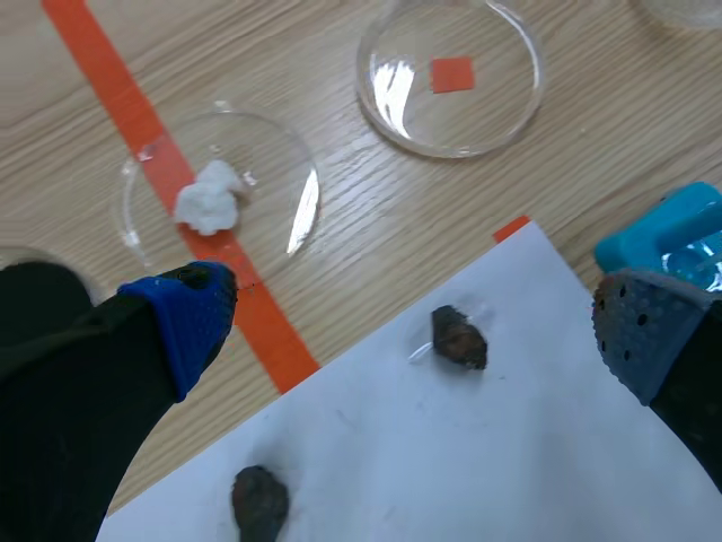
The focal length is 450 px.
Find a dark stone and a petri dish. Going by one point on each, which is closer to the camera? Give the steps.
Dark stone: pixel (458, 337), depth ≈ 17.2 cm
Petri dish: pixel (449, 73), depth ≈ 22.3 cm
Compare the depths: 17.2 < 22.3
Closer to the camera: dark stone
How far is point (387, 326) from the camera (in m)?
0.19
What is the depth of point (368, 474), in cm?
17.7
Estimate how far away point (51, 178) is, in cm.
21.0
